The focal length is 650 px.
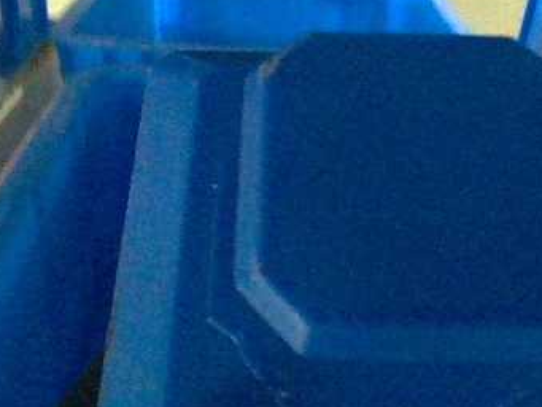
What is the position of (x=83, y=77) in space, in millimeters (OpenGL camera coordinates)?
(-113, 77, -384)

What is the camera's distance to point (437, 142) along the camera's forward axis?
65mm

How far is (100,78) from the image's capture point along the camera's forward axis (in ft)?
1.279

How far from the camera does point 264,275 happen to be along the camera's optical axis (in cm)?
6.5

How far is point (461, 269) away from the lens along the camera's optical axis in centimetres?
6.1

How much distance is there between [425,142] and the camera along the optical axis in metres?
0.065

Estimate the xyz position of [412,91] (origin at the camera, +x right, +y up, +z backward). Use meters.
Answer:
(0.015, 0.012, -0.067)

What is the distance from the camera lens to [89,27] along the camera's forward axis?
0.496 m

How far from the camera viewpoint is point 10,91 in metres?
0.674

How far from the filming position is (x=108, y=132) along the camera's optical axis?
1.346 feet

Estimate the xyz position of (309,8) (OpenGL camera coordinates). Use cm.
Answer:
(5.0, 25.3, -80.9)

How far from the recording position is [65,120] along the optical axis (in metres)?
0.343
